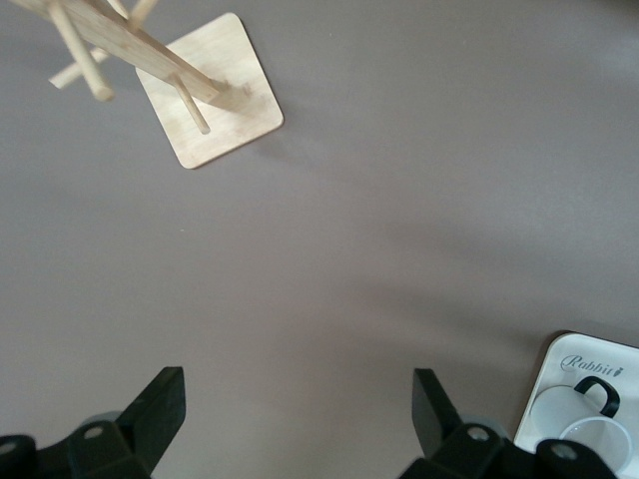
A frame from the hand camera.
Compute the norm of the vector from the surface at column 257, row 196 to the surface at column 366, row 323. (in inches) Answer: roughly 9.8 in
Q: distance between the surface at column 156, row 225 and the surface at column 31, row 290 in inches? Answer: roughly 9.4 in
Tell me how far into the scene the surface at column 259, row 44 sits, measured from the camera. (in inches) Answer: roughly 20.7 in
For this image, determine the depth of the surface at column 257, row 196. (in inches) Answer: roughly 22.1 in
